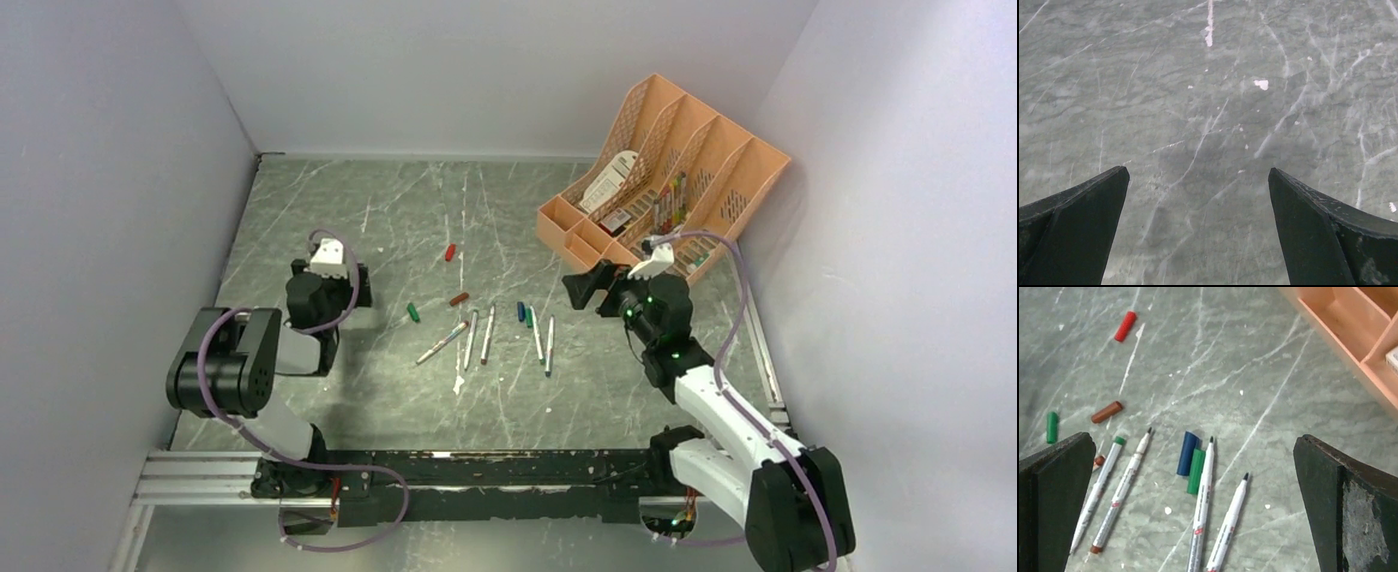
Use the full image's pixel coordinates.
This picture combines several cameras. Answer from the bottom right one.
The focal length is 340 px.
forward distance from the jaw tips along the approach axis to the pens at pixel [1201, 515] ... 3.2cm
